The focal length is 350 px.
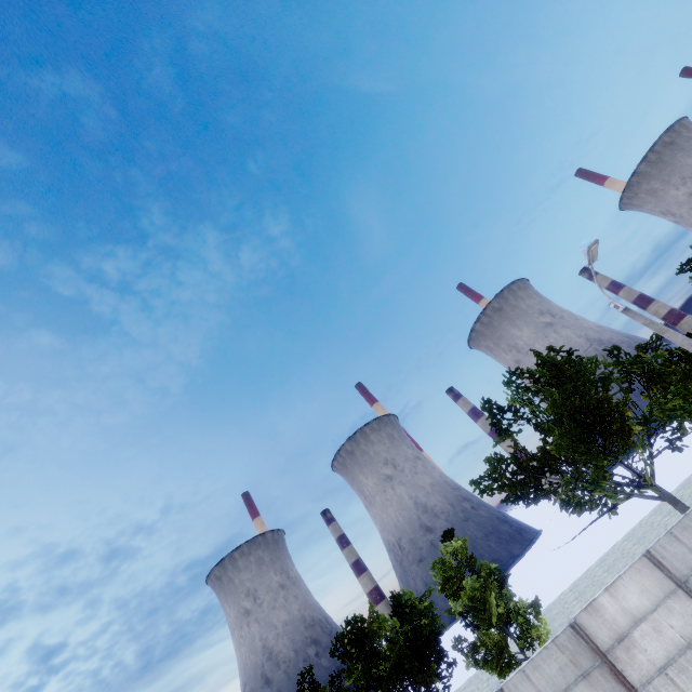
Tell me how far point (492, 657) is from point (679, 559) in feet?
27.2

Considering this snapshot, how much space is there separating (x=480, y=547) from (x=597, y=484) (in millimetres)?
70117

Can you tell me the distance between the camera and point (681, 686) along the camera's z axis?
28.9 feet

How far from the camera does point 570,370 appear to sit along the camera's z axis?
14.7 m

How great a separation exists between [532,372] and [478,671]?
98.5ft

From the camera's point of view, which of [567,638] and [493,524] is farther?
[493,524]

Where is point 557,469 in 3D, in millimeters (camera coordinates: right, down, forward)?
(9436, 5527, 15445)

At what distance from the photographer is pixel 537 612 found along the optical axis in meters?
13.6

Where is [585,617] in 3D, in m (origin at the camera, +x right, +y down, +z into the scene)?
(6.91, 7.84, 9.98)

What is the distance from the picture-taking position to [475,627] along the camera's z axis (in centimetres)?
1534

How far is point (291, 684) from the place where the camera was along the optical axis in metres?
76.0

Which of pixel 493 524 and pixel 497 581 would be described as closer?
pixel 497 581

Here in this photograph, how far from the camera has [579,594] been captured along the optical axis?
26.1 metres

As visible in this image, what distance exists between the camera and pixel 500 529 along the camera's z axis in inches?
2928

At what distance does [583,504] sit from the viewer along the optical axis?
1420 cm

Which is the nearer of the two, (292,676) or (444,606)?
(444,606)

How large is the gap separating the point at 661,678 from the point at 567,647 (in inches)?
82.2

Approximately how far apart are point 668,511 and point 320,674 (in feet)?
279

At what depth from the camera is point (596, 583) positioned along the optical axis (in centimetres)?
2517

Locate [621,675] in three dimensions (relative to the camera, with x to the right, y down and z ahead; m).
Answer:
(7.31, 8.74, 9.19)

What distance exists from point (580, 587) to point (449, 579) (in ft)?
64.9

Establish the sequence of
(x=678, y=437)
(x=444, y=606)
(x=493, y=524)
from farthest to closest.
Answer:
(x=493, y=524), (x=444, y=606), (x=678, y=437)

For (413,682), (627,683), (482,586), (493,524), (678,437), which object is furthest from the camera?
(493,524)
